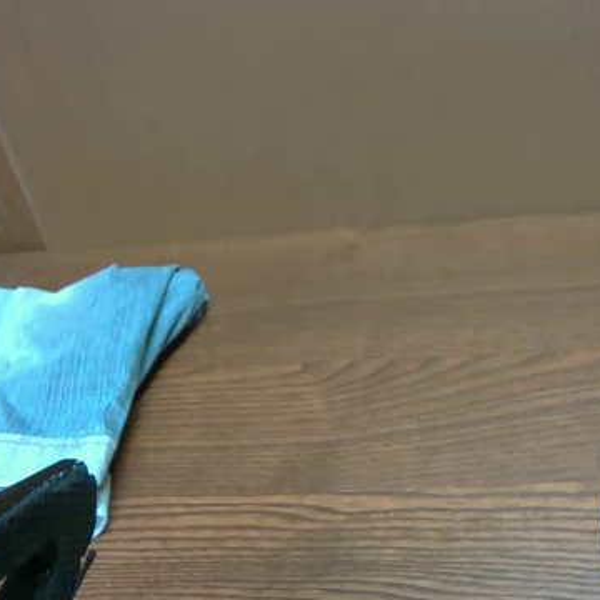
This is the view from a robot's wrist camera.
Is the cloth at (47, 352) located at the right of the gripper, in this picture? Write 1 for yes and 0 for no. 0
